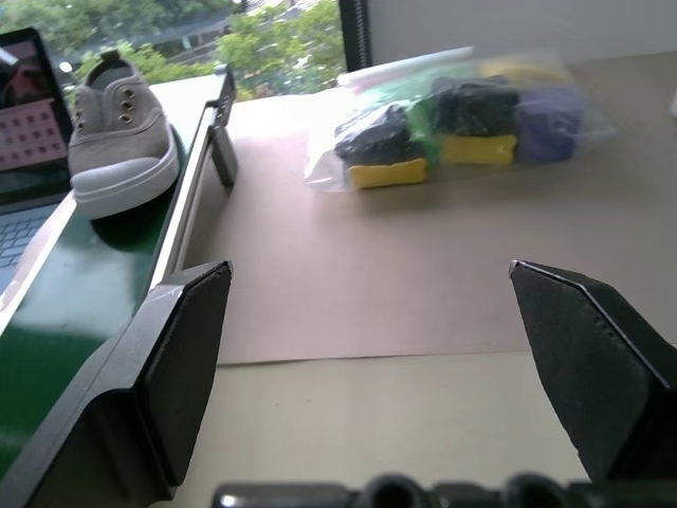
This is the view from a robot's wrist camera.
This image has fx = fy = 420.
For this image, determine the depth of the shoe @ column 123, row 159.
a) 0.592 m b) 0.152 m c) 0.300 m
c
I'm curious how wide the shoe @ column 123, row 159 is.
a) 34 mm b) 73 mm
b
